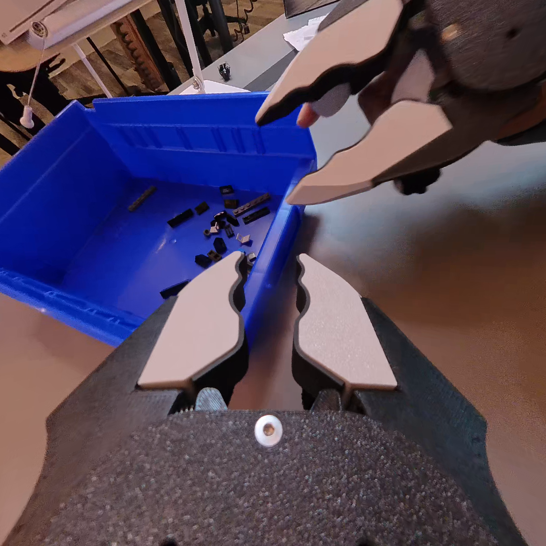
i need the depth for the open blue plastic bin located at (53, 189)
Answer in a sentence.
Along the camera's viewing axis, the open blue plastic bin located at (53, 189) is 26.4 centimeters out.
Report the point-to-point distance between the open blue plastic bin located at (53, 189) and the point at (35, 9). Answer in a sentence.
The open blue plastic bin located at (53, 189) and the point at (35, 9) are 15.7 centimeters apart.
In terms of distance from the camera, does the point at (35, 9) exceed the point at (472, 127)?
yes
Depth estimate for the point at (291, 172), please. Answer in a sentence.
Judging by eye, the point at (291, 172) is 23.7 centimeters from the camera.
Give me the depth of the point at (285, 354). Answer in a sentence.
The range from the camera to the point at (285, 354) is 19.4 centimeters.
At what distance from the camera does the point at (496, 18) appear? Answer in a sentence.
From the viewpoint of this photo, the point at (496, 18) is 9.6 centimeters away.
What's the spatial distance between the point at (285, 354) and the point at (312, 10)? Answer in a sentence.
The straight-line distance between the point at (285, 354) and the point at (312, 10) is 70.0 centimeters.
